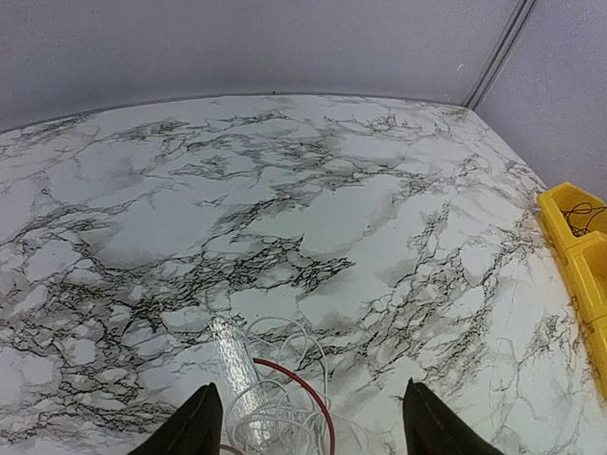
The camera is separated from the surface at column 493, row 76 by 662 mm.
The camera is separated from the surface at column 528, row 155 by 637 mm.
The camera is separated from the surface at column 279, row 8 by 404 mm.
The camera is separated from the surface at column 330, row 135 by 449 mm.
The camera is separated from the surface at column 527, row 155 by 639 mm.
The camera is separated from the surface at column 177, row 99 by 443 mm.
